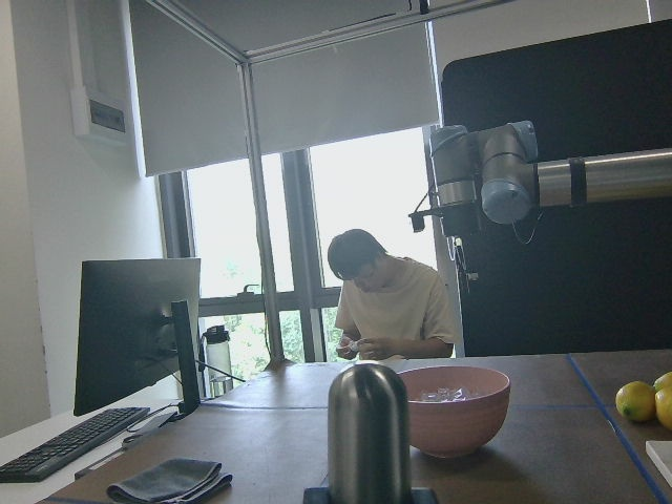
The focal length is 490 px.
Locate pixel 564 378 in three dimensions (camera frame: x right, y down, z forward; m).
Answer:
(0.473, 0.257, 1.012)

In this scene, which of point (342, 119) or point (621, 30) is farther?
point (342, 119)

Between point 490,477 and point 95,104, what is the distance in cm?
257.6

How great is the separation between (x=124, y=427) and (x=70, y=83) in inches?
73.63

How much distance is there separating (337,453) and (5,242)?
8.031 ft

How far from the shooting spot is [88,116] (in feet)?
7.985

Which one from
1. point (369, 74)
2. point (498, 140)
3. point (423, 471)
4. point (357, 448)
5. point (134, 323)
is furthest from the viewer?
point (369, 74)

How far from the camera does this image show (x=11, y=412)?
2.112m

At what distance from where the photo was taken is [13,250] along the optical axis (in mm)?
2107

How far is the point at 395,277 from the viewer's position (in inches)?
71.89

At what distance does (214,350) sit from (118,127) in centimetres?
176.5

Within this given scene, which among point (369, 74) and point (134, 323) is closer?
point (134, 323)

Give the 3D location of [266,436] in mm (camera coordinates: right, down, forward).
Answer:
(-124, 321, 864)

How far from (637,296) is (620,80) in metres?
0.906

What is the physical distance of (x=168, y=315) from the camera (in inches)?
50.99

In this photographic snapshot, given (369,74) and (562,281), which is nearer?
(562,281)

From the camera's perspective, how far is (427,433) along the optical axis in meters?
0.652

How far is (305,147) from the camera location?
2.633 metres

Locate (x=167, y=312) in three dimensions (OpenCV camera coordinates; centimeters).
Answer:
(-44.6, 15.2, 129.0)

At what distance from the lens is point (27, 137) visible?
213.2 cm

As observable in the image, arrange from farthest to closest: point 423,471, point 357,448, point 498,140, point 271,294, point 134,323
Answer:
1. point 271,294
2. point 134,323
3. point 498,140
4. point 423,471
5. point 357,448

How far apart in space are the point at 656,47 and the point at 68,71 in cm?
268.4

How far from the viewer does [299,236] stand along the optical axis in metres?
2.823
